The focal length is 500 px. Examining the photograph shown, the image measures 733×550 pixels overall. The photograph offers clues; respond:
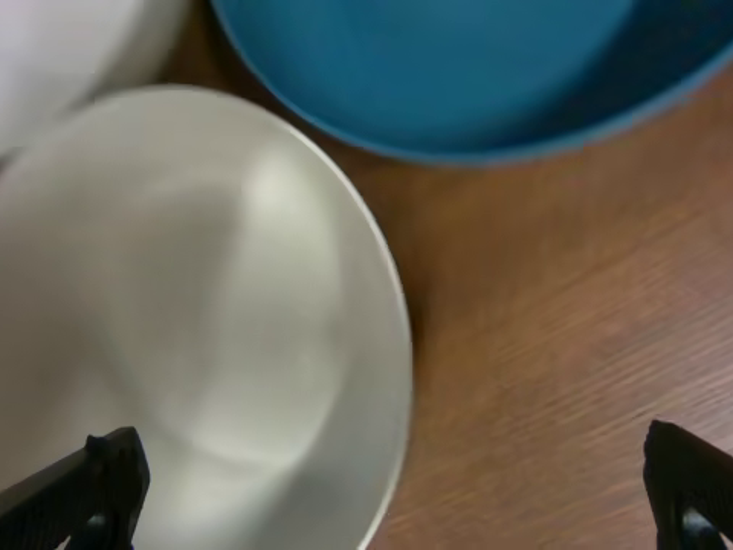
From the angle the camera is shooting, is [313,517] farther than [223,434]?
No

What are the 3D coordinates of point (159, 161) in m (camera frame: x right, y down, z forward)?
(-0.090, -0.050, 0.219)

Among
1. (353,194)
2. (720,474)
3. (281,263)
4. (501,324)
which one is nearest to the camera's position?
(720,474)

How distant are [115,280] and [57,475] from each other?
7.52 inches

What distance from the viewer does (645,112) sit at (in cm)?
13.2

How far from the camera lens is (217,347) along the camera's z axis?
227mm

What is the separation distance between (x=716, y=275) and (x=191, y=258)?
21.5cm

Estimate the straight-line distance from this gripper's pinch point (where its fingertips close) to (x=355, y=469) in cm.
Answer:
10.9

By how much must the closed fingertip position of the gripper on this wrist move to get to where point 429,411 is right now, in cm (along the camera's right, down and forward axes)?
(2.2, 2.0, 10.1)

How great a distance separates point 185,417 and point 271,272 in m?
0.08

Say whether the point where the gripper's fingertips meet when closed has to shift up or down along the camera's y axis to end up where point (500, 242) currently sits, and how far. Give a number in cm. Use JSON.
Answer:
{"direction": "up", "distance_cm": 4.7}

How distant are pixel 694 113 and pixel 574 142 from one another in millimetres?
73

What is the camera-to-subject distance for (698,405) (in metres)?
0.17

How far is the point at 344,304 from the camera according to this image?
0.686 feet

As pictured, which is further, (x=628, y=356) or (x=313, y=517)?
(x=313, y=517)

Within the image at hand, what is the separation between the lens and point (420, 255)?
201 millimetres

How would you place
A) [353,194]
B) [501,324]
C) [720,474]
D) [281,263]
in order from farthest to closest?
[281,263] > [501,324] > [353,194] > [720,474]

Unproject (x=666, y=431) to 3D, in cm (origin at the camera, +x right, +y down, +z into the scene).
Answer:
(5.3, 2.7, 8.4)

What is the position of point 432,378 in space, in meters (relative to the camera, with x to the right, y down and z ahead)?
(0.027, 0.041, 0.197)

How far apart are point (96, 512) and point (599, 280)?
166 mm

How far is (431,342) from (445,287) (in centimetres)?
2.3

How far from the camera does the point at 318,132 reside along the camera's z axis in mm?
219

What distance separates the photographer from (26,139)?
0.683ft

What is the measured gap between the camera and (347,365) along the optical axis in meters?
0.21

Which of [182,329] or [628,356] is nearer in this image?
[628,356]

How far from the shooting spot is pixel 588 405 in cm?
17.8

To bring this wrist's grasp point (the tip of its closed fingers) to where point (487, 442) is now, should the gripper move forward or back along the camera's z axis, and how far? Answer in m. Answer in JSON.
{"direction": "forward", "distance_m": 0.093}
